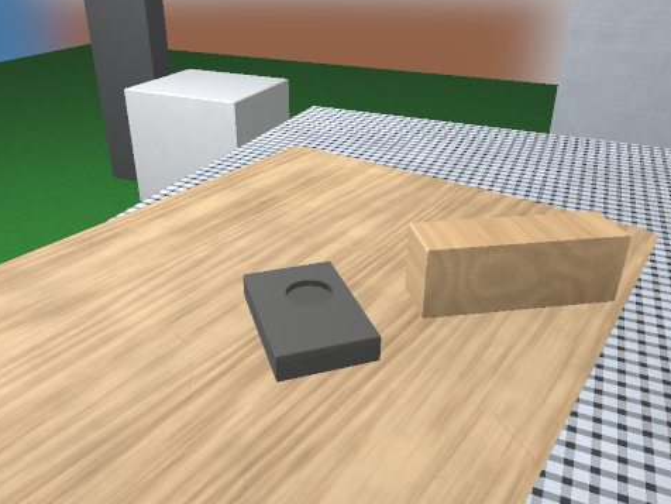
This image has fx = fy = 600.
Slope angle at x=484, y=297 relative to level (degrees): 90
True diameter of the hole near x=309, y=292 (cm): 3.1
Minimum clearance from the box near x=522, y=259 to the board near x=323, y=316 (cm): 4.3
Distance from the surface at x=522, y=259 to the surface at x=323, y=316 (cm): 13.4
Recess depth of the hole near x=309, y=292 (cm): 0.5
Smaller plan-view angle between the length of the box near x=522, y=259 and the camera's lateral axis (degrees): 10
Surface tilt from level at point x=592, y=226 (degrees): 0
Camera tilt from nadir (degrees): 62
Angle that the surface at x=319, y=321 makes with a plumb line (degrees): 90
